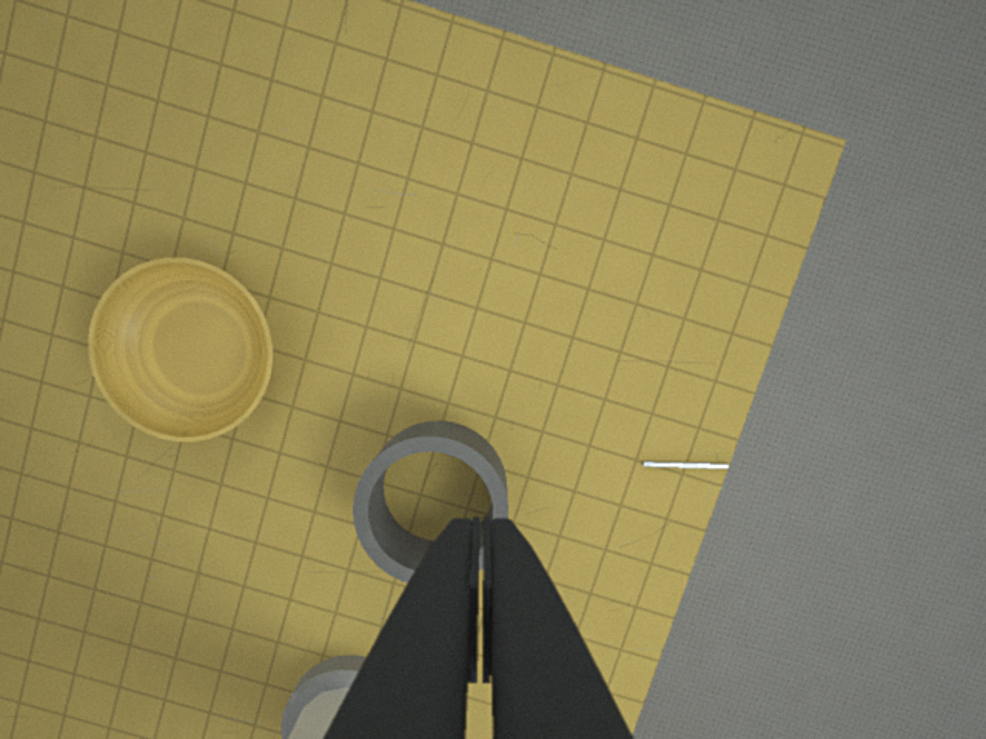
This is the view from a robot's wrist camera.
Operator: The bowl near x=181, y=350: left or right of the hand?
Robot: left
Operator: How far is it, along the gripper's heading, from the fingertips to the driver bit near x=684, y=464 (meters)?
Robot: 0.255 meters forward.
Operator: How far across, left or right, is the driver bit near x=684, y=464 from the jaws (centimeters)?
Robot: Should be 13.6 centimeters to the right.
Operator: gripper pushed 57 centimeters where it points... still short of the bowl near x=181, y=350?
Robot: No.
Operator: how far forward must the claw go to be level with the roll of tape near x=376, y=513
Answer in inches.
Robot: About 9.3 inches.
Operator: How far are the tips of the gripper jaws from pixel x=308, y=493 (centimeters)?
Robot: roughly 30.1 centimeters
